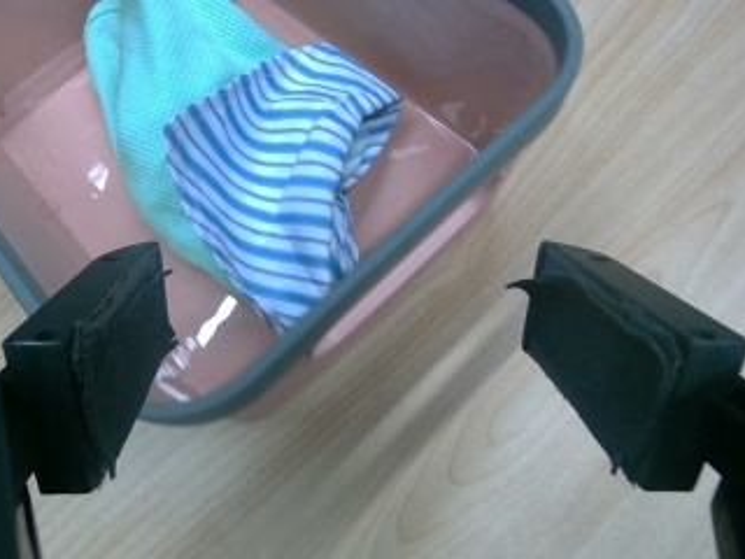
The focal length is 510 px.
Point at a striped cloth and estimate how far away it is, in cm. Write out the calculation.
Pixel: (275, 145)
Edges: (208, 243), (386, 86)
Span in the image = √((386 − 208)² + (243 − 86)²) = 237 px
Actual span ≈ 10.9 cm
Depth = focal length × actual span / span in the image = 510 × 10.9 / 237 = 23.5 cm
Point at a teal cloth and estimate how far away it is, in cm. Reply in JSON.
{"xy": [168, 47], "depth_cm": 23.5}
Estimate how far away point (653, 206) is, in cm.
22.8
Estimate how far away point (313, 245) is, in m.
0.197
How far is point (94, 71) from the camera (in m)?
0.269
